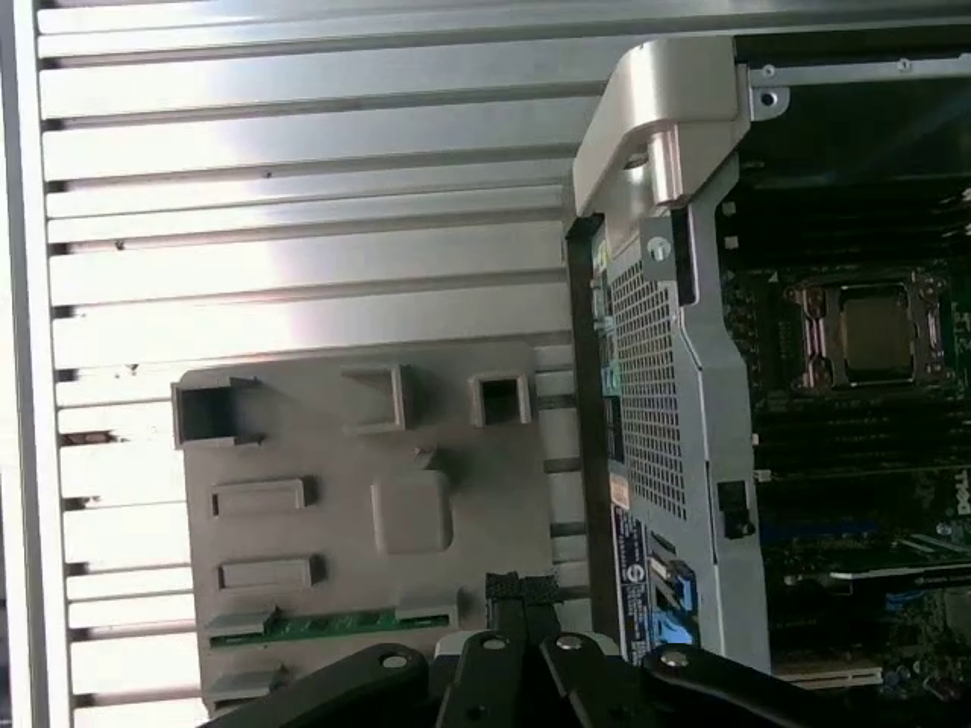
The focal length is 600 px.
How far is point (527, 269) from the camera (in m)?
0.379
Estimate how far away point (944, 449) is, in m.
0.359
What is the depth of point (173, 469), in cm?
36.9
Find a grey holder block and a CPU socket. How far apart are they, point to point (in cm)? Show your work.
Grey holder block: pixel (501, 393), depth ≈ 35.1 cm
CPU socket: pixel (871, 329), depth ≈ 35.6 cm
Gap across the image ≈ 22.5 cm
Depth gap = 35.6 - 35.1 = 0.5 cm
Total distance = sqrt(gap across the image^2 + depth gap^2) = sqrt(22.5^2 + 0.5^2) = 22.5 cm
